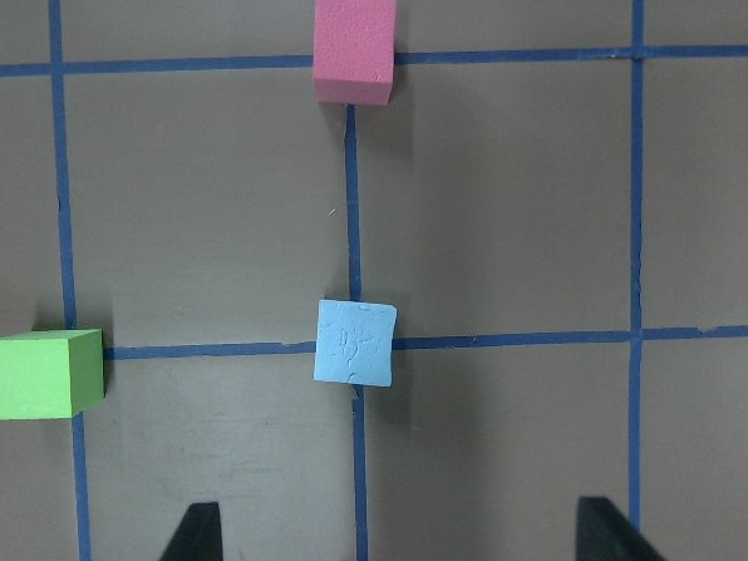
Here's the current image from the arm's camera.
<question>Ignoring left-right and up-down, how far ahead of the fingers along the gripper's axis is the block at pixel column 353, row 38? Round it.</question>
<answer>Roughly 31 centimeters ahead of the tips.</answer>
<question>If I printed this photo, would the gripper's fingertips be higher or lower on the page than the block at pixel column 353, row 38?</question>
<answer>The gripper's fingertips are lower in the photo.</answer>
